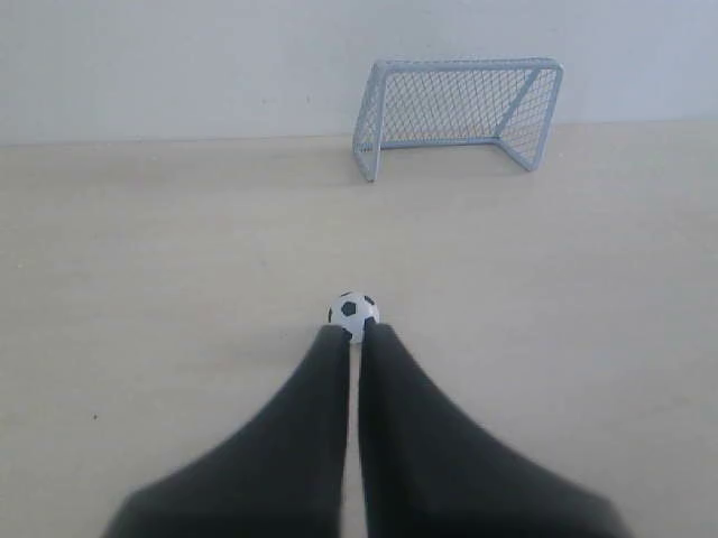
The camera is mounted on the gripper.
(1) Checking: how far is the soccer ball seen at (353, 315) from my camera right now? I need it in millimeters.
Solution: About 366 millimeters
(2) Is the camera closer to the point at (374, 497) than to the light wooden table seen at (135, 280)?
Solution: Yes
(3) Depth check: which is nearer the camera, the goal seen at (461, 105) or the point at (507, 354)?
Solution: The point at (507, 354)
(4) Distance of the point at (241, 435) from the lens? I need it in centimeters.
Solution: About 7.1 centimeters
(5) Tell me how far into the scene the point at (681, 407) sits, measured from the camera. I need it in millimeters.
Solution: About 347 millimeters
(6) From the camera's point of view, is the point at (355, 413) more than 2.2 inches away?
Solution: Yes
